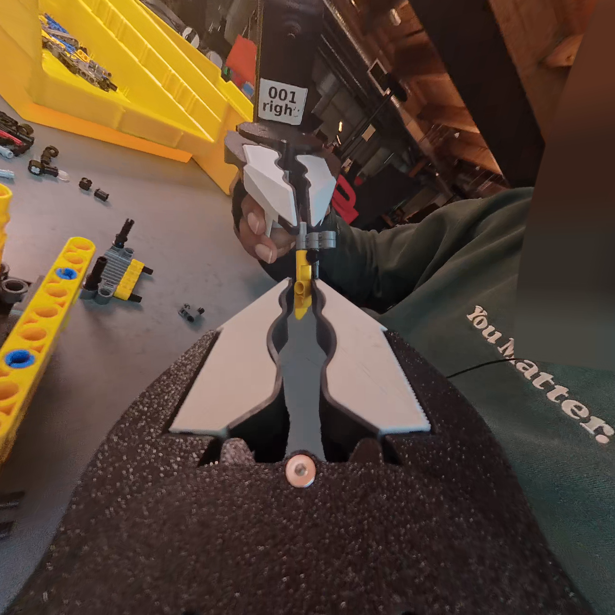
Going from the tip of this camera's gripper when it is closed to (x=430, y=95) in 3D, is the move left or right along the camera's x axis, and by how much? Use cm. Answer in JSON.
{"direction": "right", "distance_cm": 237.4}

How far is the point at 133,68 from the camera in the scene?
14.24 inches

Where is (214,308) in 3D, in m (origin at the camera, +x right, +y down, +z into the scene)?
(-0.083, 0.001, 0.229)

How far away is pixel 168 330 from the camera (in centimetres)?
18.3

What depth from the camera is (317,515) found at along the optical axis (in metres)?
0.046

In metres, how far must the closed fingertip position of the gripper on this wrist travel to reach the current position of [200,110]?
0.363

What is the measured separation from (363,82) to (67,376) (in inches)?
240.83

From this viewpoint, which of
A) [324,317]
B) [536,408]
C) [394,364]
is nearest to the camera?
[394,364]

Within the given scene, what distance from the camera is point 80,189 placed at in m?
0.211

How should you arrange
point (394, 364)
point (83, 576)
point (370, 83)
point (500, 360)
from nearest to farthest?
1. point (83, 576)
2. point (394, 364)
3. point (500, 360)
4. point (370, 83)

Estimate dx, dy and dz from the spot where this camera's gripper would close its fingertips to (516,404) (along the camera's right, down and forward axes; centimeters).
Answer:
(16.0, 8.9, 4.5)

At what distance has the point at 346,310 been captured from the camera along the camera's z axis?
107 mm

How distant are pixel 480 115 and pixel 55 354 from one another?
4.887 metres

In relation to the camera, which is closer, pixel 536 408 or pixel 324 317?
pixel 324 317

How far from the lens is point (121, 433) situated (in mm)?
62

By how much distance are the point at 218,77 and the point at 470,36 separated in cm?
411.4

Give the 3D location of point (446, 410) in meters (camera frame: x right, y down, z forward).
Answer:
(0.037, 0.027, 0.068)

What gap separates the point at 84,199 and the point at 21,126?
0.235 ft

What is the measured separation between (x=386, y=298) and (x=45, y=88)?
0.424 metres

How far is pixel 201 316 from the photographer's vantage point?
213mm

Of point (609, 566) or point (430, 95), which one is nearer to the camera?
point (609, 566)

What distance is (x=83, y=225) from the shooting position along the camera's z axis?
0.625ft

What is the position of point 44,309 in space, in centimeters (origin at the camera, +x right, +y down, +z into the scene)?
(-7.7, 0.1, 7.6)

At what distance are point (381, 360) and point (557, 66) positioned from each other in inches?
198.30

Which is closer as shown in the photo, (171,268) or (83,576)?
(83,576)

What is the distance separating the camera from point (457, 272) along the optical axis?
11.50 inches

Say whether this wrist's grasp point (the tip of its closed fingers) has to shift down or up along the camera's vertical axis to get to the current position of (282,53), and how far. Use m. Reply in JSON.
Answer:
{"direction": "up", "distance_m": 0.175}
